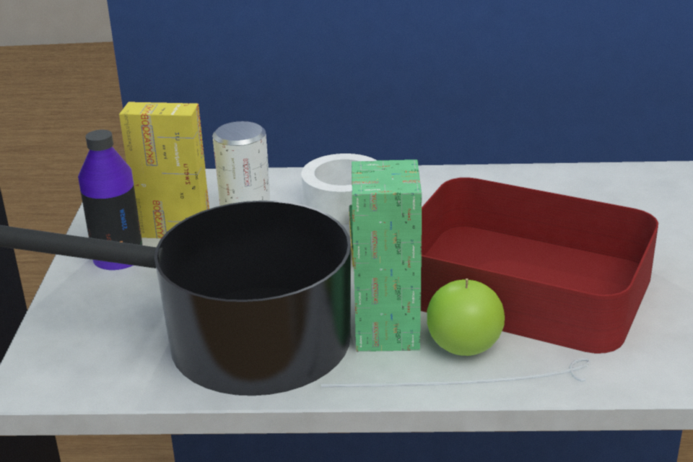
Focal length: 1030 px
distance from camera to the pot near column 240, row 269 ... 1.2 metres.
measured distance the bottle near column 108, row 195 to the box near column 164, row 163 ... 0.1 metres.
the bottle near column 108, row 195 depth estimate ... 1.2 metres.
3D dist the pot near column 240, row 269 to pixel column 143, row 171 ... 0.2 metres.
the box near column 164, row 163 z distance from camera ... 1.2 metres.
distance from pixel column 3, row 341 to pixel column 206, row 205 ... 0.4 metres.
